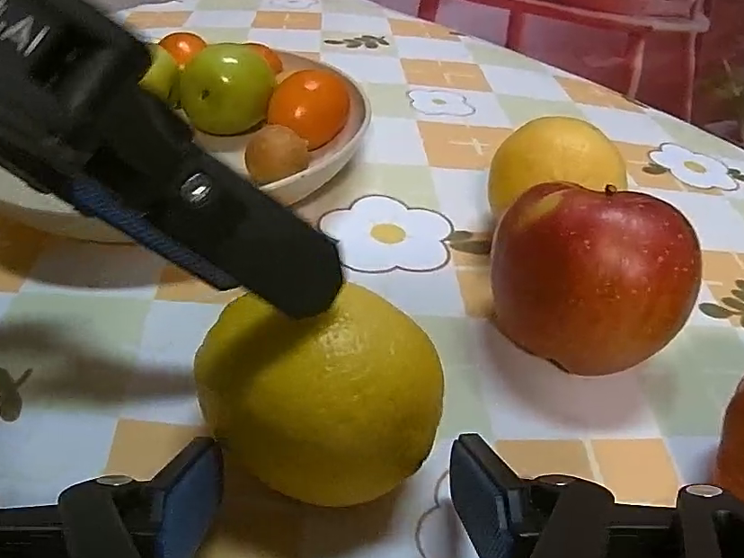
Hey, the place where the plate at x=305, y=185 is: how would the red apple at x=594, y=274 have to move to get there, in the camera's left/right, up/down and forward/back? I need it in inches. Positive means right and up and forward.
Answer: -3, +1, +3
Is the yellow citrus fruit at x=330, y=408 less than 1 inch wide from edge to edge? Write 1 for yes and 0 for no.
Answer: 0
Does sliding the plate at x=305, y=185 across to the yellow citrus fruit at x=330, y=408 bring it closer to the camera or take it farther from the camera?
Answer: closer
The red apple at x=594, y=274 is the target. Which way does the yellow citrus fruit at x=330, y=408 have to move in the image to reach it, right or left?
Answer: right
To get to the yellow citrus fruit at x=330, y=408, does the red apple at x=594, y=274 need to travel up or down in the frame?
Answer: down
